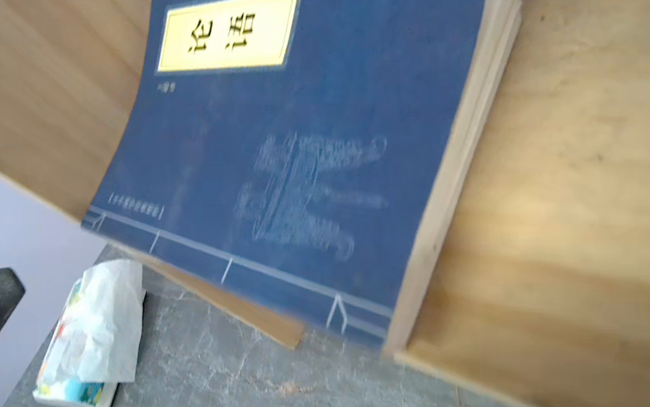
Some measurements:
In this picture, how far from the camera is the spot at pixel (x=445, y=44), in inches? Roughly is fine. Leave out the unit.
5
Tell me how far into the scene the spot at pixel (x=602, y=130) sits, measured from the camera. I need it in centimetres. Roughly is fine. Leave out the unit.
14
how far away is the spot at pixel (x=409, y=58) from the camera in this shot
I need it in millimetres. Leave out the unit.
141
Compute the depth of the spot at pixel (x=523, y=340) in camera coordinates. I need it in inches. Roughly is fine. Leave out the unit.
5
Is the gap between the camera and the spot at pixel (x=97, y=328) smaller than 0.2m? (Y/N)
N
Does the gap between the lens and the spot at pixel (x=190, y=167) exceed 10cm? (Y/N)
Y
